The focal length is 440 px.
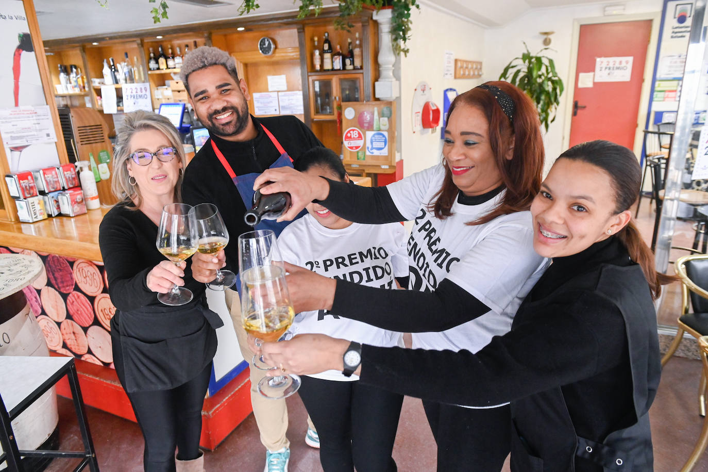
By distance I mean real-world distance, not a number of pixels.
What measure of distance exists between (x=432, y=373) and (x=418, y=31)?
4317 millimetres

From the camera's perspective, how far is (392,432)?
1.52 m

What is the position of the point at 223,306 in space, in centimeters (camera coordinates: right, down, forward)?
(-67, 36, 223)

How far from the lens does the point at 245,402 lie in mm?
2459

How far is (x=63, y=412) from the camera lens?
2.63 metres

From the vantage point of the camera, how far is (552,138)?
23.0 ft

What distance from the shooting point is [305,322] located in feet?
4.81

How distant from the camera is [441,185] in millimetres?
1357

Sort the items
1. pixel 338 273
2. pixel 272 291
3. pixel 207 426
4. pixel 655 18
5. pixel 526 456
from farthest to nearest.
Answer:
1. pixel 655 18
2. pixel 207 426
3. pixel 338 273
4. pixel 526 456
5. pixel 272 291

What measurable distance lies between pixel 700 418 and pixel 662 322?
3.16 feet

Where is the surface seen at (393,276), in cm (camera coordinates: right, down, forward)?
(15, 15, 168)

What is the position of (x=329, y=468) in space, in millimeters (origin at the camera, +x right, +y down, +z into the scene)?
(-91, 843, 1590)

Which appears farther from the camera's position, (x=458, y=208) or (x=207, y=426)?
(x=207, y=426)

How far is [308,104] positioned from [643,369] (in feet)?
14.8

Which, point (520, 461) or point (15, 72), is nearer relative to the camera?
point (520, 461)

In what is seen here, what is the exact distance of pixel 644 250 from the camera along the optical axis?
3.24ft

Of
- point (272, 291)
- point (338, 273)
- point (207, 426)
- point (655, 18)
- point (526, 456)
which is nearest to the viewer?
point (272, 291)

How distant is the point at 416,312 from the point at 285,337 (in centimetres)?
53

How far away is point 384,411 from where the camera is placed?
1474mm

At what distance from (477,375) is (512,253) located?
13.7 inches

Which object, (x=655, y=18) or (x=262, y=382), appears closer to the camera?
(x=262, y=382)

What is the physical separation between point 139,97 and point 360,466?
5542mm

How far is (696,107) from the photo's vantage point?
2740mm
